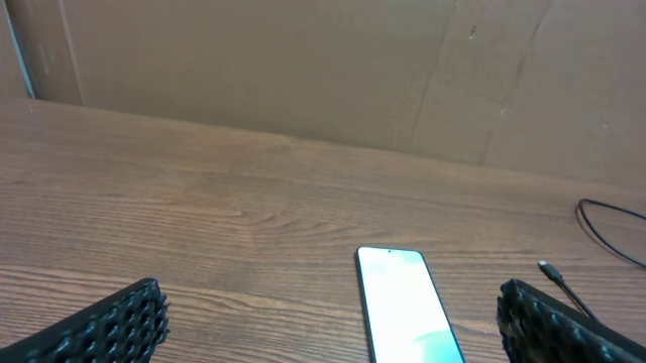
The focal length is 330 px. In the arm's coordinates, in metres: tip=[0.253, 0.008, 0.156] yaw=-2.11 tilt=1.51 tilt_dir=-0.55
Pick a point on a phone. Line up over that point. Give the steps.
Phone: at (411, 337)
Where the gripper would land: below the image
Offset right in the image ~ 0.101 m
Offset up in the image ~ 0.107 m
Image right, in the arm's axes = (cos(yaw), sin(yaw)) = (cos(-2.11), sin(-2.11)) = (-0.513, -0.858)
Image up, in the arm's axes = (-sin(yaw), cos(yaw)) = (0.858, -0.513)
Move = offset right * image right + offset up * image up = 0.101 * (-0.513, -0.858) + 0.107 * (0.858, -0.513) = (0.040, -0.142) m
Goal = tip + move = (0.253, 0.008) + (0.040, -0.142) = (0.293, -0.134) m
Distance to move = sqrt(0.040**2 + (-0.142)**2) = 0.148 m
Already lined up (within 0.02 m)? 0.148 >= 0.02, so no
